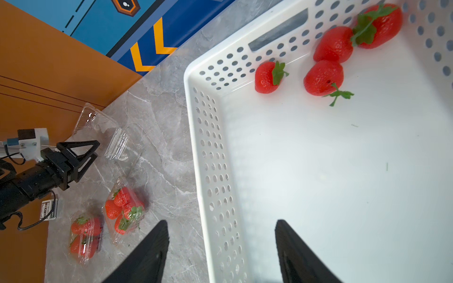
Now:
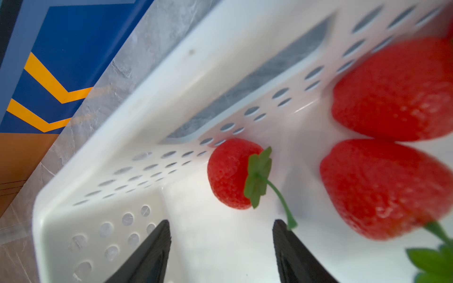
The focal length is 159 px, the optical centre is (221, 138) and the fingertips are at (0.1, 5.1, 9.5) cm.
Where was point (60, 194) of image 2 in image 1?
[203, 61]
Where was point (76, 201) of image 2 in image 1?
[202, 69]
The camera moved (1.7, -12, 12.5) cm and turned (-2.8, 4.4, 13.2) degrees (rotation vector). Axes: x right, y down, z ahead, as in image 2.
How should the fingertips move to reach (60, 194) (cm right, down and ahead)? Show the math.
Match in image 1: (203, 61)
Lens distortion: small, but non-square pixels can throw off triangulation
Depth ≈ 7.8 cm
Right of the camera ≈ -8.0 cm
Down from the camera ≈ 2.6 cm
Offset = (right, down, depth) - fingertips = (-8.0, 2.6, 7.8) - (0.1, 5.1, 9.5) = (-8.1, -2.5, -1.7) cm
Would the fingertips close on that exact spot? no
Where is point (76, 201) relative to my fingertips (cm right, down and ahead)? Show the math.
Match in image 1: (202, 69)
Lens distortion: small, but non-square pixels can throw off triangulation
Depth ≈ 8.9 cm
Right of the camera ≈ -8.2 cm
Down from the camera ≈ 3.4 cm
Offset = (right, down, depth) - fingertips = (-8.2, 3.4, 8.9) - (0.1, 5.1, 9.5) = (-8.3, -1.7, -0.6) cm
Would the fingertips close on that exact spot? no
